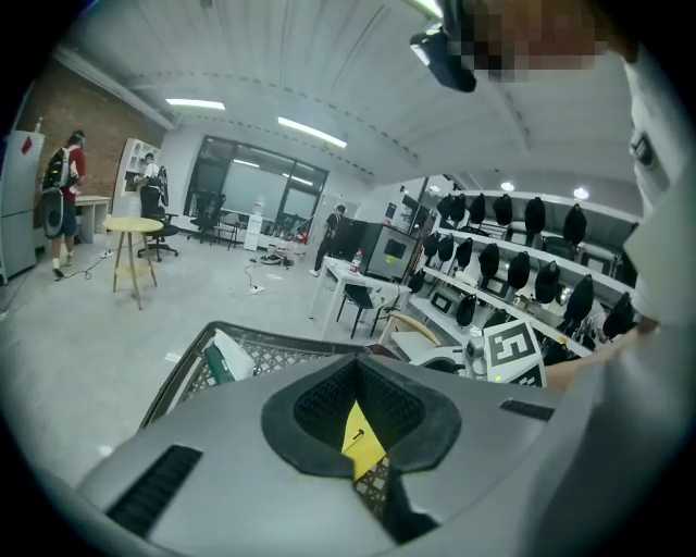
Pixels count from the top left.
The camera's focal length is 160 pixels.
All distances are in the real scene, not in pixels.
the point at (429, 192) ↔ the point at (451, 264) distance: 4.82 metres
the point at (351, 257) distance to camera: 1.66 metres
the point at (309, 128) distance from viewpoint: 2.03 metres
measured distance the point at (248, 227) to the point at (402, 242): 3.45 metres
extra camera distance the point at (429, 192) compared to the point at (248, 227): 1.80 metres
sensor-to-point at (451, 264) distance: 1.59 metres
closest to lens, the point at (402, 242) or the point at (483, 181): The point at (402, 242)
